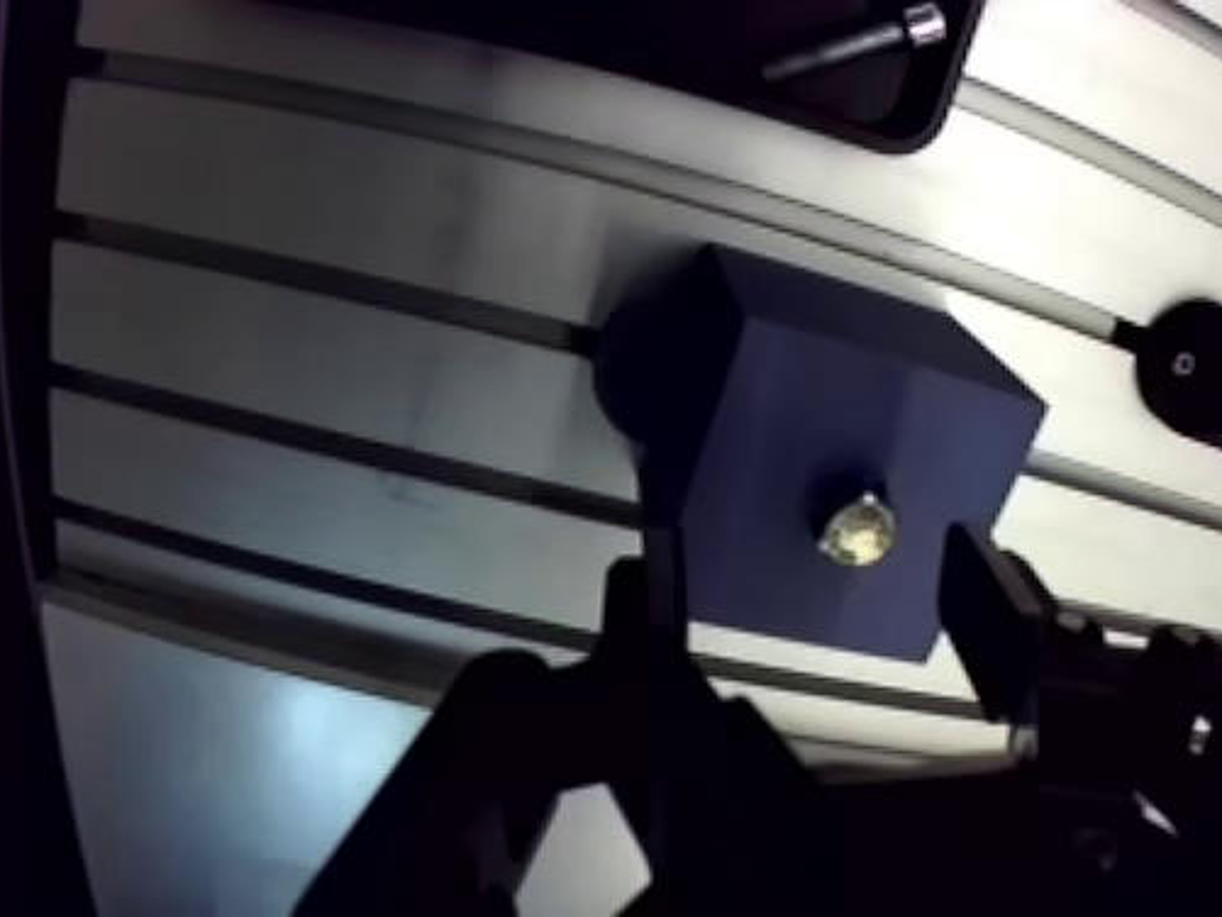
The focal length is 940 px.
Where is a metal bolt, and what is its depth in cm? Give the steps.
Location: (857, 525)
Edges: (834, 560), (886, 508)
Apparent size = √((886 − 834)² + (560 − 508)²) = 74 px
Real size ≈ 1.6 cm
Depth = focal length × real size ÷ apparent size = 940 × 1.6 ÷ 74 = 20.3 cm
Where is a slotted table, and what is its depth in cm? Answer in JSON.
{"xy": [308, 318], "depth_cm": 25.5}
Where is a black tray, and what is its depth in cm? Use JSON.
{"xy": [918, 101], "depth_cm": 22.1}
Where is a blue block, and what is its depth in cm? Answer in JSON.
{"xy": [747, 415], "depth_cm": 19.7}
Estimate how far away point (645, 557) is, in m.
0.16
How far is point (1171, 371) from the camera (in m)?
0.26
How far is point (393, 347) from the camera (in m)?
0.26
